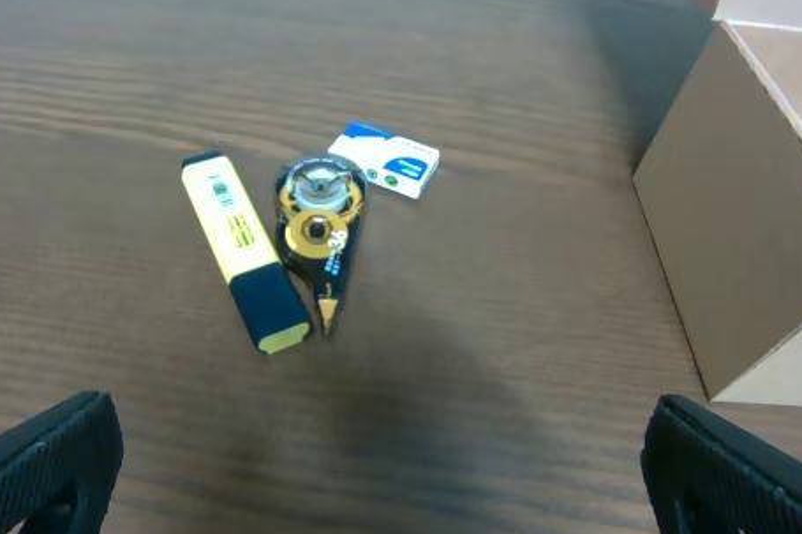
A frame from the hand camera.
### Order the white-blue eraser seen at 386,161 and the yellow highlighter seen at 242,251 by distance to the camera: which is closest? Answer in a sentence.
The yellow highlighter is nearer.

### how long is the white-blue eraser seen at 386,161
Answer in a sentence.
I'd guess 5.5 centimetres.

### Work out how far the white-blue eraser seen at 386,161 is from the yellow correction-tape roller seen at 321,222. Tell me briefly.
About 5.5 centimetres apart.

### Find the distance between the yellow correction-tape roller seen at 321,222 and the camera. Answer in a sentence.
The depth is 27.0 centimetres.

